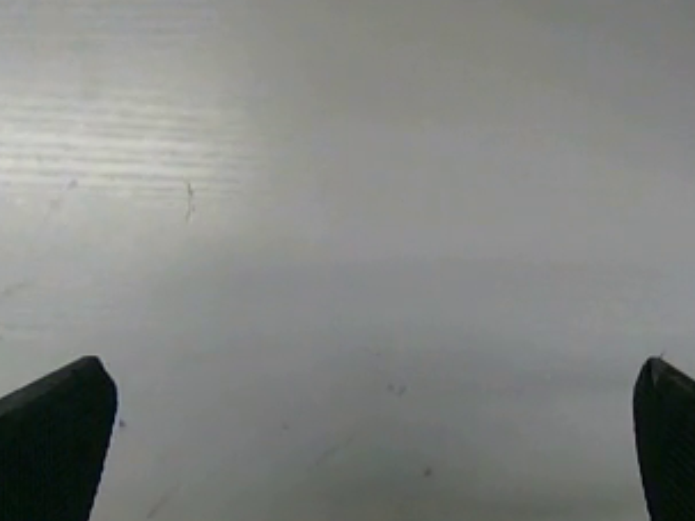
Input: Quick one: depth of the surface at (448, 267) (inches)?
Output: 15.4 in
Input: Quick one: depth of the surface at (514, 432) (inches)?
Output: 15.7 in
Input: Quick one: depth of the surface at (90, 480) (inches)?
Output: 5.4 in
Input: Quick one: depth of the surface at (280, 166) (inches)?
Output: 14.9 in
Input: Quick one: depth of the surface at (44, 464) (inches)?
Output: 4.8 in
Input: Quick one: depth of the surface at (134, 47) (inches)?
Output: 14.5 in
